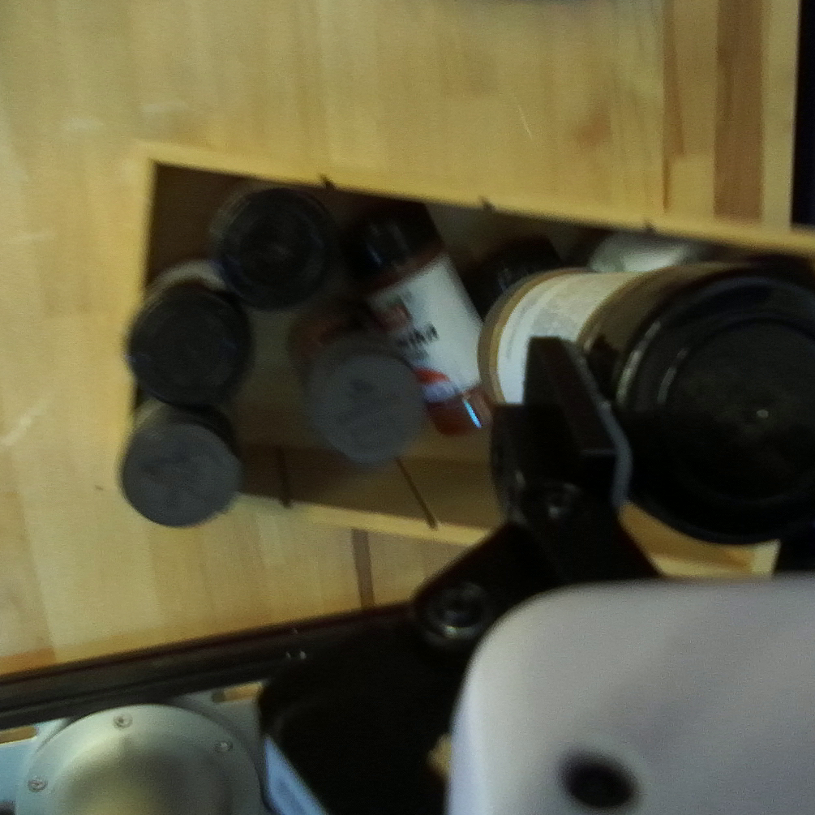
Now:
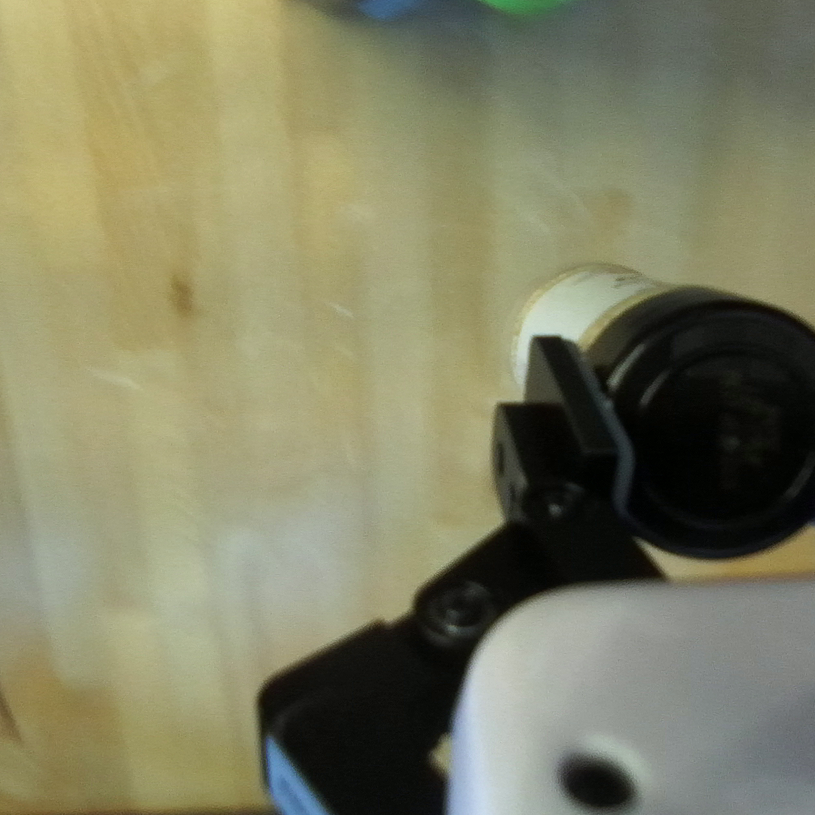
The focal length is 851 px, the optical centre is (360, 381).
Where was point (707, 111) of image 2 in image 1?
out of view
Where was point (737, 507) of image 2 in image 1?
moved
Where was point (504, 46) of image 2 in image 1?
out of view
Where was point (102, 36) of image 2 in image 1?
out of view
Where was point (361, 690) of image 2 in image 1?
on the gripper
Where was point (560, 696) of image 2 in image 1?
on the gripper
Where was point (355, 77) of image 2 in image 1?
out of view
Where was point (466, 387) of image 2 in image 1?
out of view
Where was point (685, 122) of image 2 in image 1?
out of view
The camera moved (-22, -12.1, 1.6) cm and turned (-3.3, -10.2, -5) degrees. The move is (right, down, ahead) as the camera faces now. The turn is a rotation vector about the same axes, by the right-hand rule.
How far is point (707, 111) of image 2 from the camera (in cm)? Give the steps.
In image 1: out of view, so can't triangulate
Depth by eye ≈ 35.0 cm
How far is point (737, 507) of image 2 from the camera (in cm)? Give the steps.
In image 1: it moved, so can't triangulate
Depth by eye ≈ 14.4 cm
